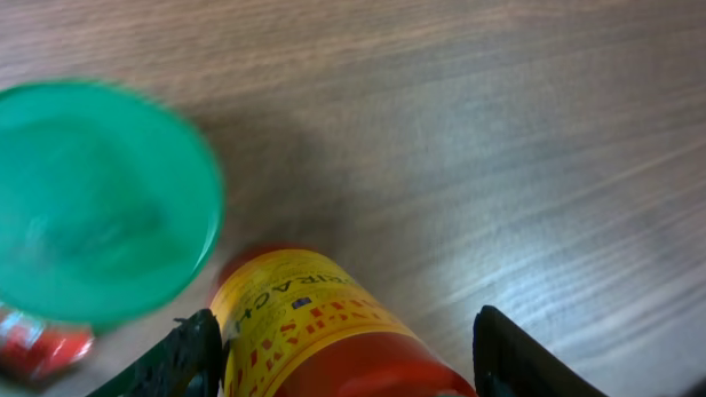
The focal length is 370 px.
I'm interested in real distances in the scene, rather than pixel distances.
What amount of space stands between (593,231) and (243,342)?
26.8 centimetres

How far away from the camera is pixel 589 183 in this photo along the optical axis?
0.868 feet

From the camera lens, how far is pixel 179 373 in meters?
0.07

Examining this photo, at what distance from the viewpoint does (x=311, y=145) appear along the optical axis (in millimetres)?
198

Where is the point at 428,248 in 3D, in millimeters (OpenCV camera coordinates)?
(46, 31, 227)

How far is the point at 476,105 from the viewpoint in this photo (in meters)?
0.23

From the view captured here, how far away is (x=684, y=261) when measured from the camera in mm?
308

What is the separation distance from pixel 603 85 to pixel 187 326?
0.30m

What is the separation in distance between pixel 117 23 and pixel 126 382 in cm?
16.5

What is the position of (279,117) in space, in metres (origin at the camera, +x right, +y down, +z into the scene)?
(-0.038, -0.042, 0.192)

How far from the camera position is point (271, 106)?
19.0 centimetres

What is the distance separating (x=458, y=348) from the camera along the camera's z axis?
0.793 feet

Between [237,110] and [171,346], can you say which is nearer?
[171,346]

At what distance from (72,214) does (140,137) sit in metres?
0.03

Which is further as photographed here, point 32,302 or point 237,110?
point 237,110

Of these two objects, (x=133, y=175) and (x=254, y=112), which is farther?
(x=254, y=112)

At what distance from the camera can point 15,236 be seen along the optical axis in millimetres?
91

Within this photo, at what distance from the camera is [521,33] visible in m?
0.23

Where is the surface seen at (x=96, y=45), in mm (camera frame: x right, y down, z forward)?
(-114, -68, 163)

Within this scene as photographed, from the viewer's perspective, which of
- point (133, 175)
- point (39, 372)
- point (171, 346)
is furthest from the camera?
point (39, 372)

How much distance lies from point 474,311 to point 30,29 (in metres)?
0.27

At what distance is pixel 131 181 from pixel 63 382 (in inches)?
5.50

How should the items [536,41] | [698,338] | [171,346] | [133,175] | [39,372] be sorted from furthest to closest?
[698,338] → [536,41] → [39,372] → [133,175] → [171,346]
